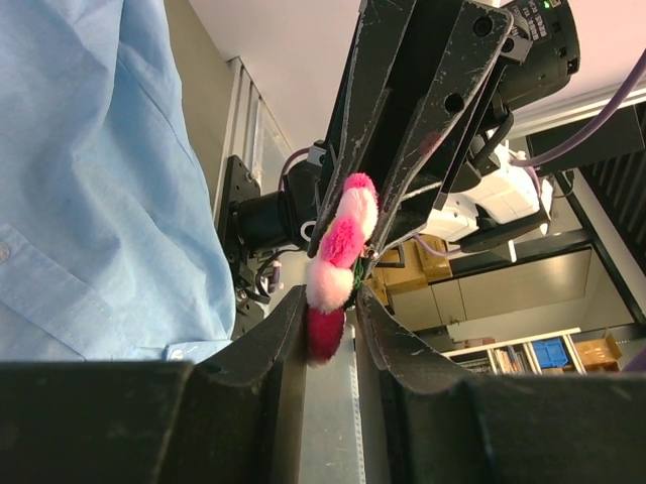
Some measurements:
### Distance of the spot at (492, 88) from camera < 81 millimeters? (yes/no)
no

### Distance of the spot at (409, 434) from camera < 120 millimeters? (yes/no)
yes

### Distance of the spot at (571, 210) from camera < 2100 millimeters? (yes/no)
no

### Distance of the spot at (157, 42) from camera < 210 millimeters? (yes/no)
no

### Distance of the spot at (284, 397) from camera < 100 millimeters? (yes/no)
yes

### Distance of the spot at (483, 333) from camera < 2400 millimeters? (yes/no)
no

